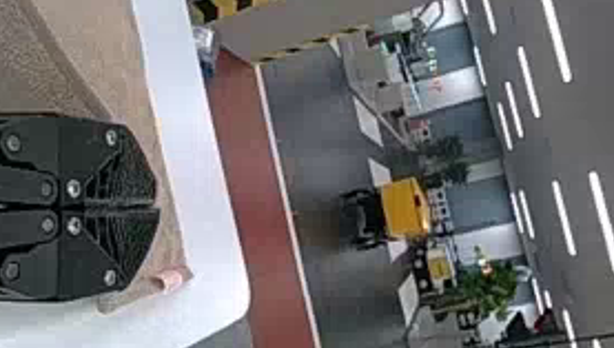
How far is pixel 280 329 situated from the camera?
259.4cm

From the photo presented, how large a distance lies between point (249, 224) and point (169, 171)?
2086mm

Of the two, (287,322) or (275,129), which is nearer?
(287,322)

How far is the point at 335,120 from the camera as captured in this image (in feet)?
17.705

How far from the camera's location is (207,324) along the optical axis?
488 millimetres

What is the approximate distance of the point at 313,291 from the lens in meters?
3.278

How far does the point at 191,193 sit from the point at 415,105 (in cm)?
1248.6

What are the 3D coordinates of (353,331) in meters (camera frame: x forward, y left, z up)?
(3.932, -0.388, -1.315)

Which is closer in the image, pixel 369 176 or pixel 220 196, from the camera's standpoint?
pixel 220 196

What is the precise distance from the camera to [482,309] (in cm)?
819.9

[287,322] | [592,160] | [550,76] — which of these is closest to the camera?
[287,322]

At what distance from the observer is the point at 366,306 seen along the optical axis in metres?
4.579

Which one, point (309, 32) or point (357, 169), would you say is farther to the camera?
point (357, 169)

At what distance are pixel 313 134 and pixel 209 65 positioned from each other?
2.092 metres

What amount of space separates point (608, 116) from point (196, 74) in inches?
209.12

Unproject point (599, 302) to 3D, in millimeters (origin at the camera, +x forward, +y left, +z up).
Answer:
(6783, -4284, -1882)

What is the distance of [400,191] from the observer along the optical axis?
187.65 inches

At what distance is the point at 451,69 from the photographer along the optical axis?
12389 millimetres

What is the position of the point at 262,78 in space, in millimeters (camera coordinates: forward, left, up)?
(3423, 308, 661)

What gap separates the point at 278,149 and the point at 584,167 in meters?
4.653

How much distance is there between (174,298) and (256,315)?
79.28 inches

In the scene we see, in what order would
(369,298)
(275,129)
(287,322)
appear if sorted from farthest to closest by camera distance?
(369,298) > (275,129) > (287,322)

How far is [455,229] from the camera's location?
12.580 meters
